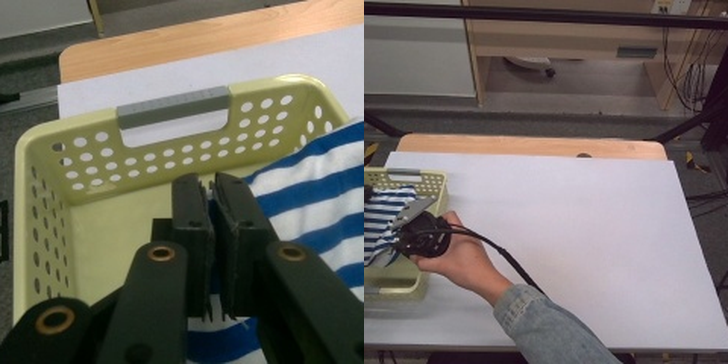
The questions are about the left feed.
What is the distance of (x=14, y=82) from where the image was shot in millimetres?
1237

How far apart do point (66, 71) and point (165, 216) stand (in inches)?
9.50

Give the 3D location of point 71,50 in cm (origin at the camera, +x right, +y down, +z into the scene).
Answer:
(-14.0, -16.7, 41.5)

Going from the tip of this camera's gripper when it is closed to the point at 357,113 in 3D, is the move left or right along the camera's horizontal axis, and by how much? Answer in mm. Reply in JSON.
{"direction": "right", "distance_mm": 164}

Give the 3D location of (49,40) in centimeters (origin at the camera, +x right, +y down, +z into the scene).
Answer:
(-53.7, -57.3, 130.9)

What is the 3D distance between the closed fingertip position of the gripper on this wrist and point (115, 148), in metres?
0.139

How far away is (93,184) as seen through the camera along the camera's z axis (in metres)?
0.260

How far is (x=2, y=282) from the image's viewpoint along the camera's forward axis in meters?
0.848

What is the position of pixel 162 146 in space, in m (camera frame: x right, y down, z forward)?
(-0.015, -0.027, 0.250)

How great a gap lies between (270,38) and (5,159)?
93.8cm

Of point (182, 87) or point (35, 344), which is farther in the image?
point (182, 87)

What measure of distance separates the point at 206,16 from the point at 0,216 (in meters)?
1.144

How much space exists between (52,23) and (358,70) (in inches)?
49.99

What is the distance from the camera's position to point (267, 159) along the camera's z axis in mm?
293

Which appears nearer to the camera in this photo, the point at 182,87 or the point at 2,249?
the point at 182,87

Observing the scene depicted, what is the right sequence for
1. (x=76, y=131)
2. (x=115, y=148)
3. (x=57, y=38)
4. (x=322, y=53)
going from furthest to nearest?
(x=57, y=38), (x=322, y=53), (x=115, y=148), (x=76, y=131)

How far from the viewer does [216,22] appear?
0.438 m

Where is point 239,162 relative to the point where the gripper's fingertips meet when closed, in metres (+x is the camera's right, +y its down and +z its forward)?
(0.043, -0.024, 0.173)

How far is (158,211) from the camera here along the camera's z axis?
0.269 metres

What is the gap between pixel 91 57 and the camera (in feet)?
1.333

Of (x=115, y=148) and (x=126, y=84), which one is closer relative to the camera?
(x=115, y=148)

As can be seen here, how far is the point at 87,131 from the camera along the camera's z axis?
219 millimetres

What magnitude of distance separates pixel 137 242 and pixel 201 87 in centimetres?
18.1

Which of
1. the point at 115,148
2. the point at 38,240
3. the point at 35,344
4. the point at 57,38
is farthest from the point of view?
the point at 57,38

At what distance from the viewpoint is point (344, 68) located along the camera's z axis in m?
0.357

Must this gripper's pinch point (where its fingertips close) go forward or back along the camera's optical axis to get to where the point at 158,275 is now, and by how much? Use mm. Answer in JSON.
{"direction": "back", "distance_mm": 49}

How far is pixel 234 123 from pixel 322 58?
190 mm
